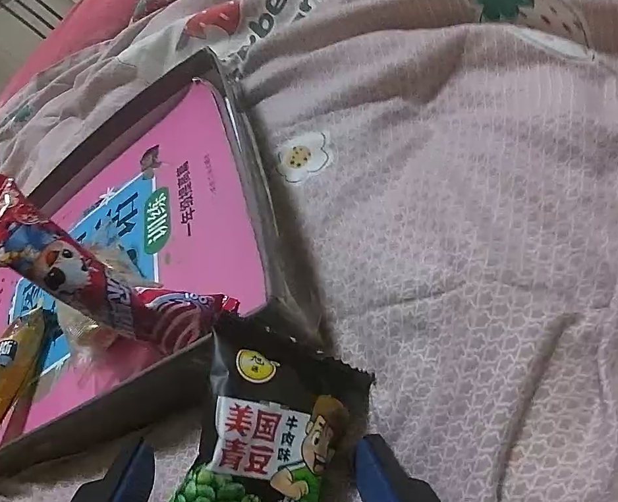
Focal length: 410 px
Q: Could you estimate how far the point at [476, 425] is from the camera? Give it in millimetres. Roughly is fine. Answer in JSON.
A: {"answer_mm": 86}
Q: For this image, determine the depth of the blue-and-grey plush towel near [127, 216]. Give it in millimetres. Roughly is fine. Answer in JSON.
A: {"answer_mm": null}
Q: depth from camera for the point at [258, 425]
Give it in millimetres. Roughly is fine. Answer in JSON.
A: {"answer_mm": 96}
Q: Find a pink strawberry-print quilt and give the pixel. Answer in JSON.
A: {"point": [557, 206]}
